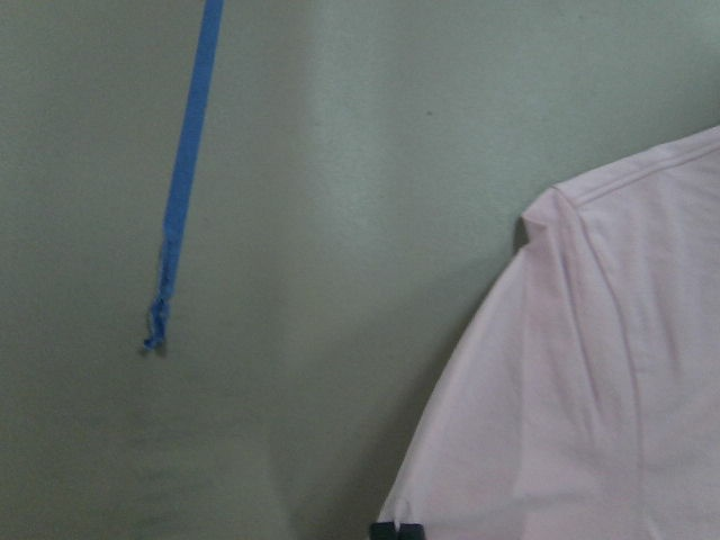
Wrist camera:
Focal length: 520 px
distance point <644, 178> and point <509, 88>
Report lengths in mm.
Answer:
95 millimeters
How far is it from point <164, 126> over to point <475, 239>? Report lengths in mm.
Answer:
171 millimeters
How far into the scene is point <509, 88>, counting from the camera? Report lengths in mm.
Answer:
311 millimeters
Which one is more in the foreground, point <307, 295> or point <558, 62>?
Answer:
point <307, 295>
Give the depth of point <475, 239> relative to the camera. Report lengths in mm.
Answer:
277 millimeters
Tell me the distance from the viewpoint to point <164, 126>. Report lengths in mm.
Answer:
268 millimeters
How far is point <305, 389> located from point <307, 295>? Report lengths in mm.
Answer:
45 millimeters
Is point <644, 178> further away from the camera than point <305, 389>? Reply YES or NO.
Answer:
YES
